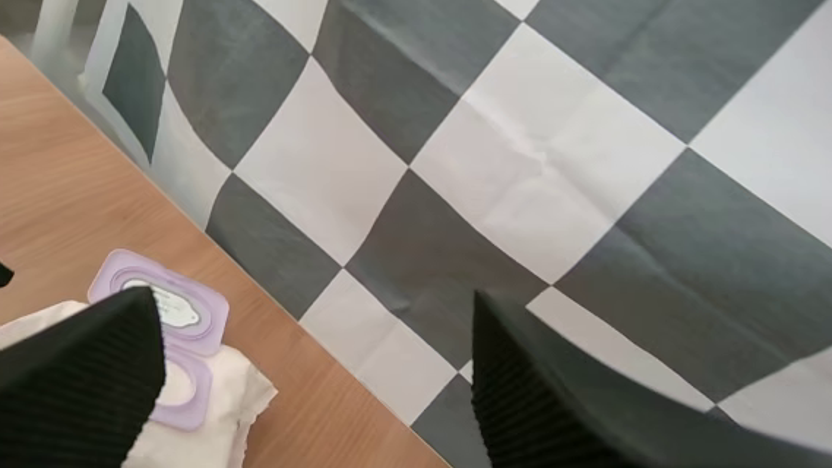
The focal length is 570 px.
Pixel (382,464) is 0 cm above the table.
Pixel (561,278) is 24 cm above the table.
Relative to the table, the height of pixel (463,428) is 4 cm.
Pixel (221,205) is 4 cm above the table.
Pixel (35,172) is 0 cm above the table.
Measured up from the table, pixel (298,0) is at 27 cm.
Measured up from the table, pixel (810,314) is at 34 cm.
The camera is 47 cm above the table.
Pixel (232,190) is 6 cm above the table.
